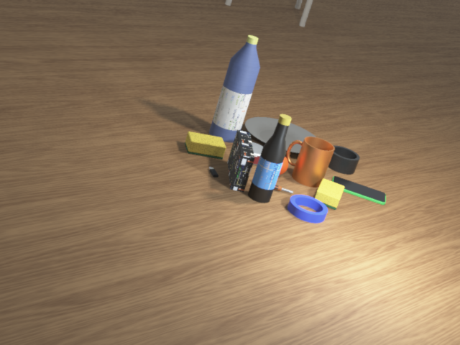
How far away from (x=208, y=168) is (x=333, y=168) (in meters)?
0.437

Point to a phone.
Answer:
(361, 190)

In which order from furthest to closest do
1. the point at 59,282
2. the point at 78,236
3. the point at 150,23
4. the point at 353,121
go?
the point at 150,23, the point at 353,121, the point at 78,236, the point at 59,282

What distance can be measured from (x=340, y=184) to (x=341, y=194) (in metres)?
0.132

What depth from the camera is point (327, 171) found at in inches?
92.93

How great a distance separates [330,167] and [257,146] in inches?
9.78

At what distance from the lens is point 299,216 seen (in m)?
2.023

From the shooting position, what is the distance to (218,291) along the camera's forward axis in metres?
1.624

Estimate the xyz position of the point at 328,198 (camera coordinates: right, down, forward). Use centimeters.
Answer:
(26.2, 6.8, 212.5)

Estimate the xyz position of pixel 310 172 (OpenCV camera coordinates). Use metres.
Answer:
(0.220, 0.001, 2.205)

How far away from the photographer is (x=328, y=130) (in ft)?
8.819

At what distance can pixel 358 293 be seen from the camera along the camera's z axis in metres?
1.773

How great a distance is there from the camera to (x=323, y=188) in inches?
84.66

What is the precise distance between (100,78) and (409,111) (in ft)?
4.215

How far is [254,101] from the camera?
8.987ft

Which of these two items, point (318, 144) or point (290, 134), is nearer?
point (318, 144)

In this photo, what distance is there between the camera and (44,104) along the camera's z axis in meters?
2.219

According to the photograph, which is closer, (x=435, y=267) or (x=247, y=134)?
(x=435, y=267)
